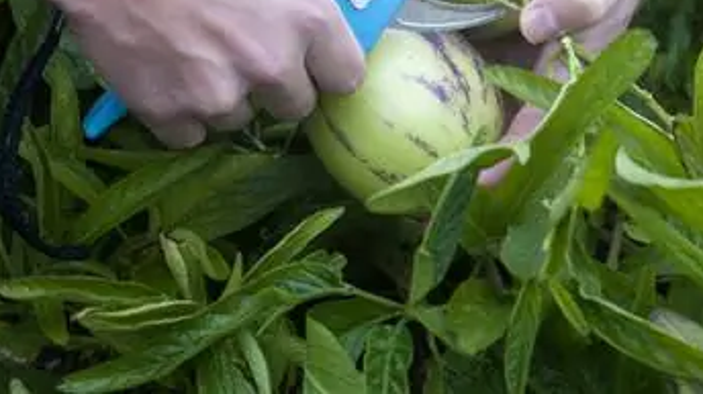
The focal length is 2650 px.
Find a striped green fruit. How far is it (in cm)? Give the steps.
Position in the image: (405, 111)
Endpoints: (321, 162), (483, 66)
Size in the image = √((483 - 321)² + (162 - 66)²) = 188 px
Real size ≈ 7.7 cm
Depth = focal length × real size / size in the image = 2650 × 7.7 / 188 = 108.5 cm
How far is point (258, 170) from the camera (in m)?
1.136
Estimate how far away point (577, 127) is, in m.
0.986
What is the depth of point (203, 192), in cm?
111.4
